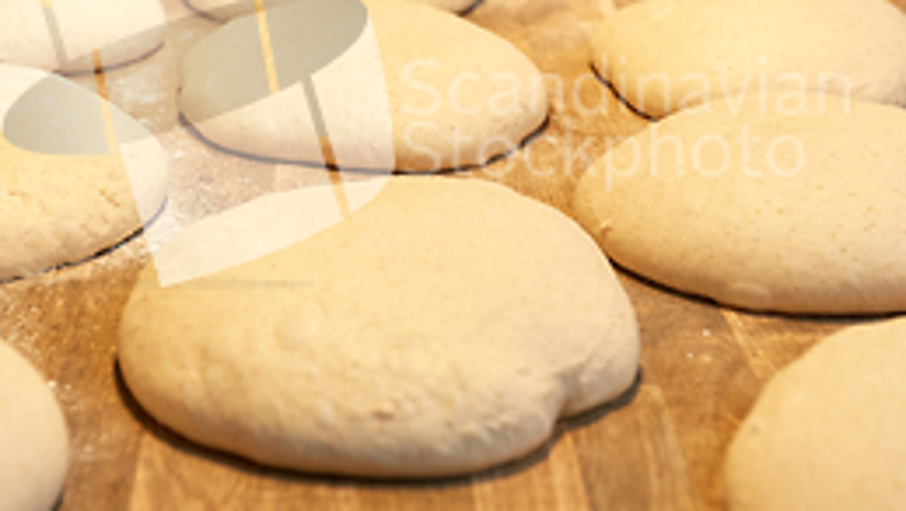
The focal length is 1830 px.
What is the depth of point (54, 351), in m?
0.808
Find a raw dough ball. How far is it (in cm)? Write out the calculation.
Position in the image: (383, 330)
Opposite edges: (120, 348), (631, 316)
Size in the image = √((631 − 120)² + (348 − 316)²) = 512 px
Actual size ≈ 21.7 cm
Distance = focal length × actual size ÷ size in the image = 1830 × 21.7 ÷ 512 = 77.6 cm
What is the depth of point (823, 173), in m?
0.860
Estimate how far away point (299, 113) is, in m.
0.923
